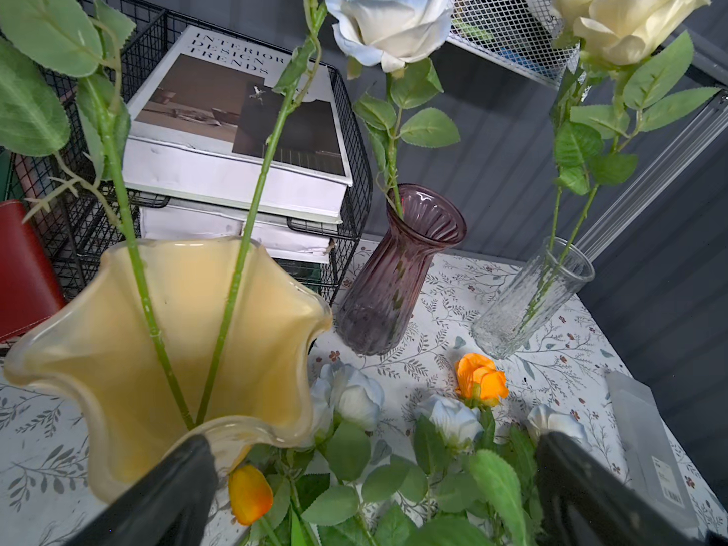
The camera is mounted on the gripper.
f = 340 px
> Want the orange bud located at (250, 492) closer to the image centre? Push it from which side, right or left?
left
> If the orange bud is going to bump into the yellow vase by moving sideways, it has to move which way in the picture, right or left?
left
> Suppose the yellow vase gets bumped rightward in the photo. Does that move it toward the centre?
yes
> If you swept your eyes down from the top edge of the picture, which of the orange bud or the yellow vase would you come to first?
the yellow vase
> Assuming the orange bud and the yellow vase were identical in real size, which would cover fewer pixels, the yellow vase or the orange bud?
the orange bud
> Suppose you skip the yellow vase except when it is nearer the camera than the orange bud. Do you skip the yellow vase?
no
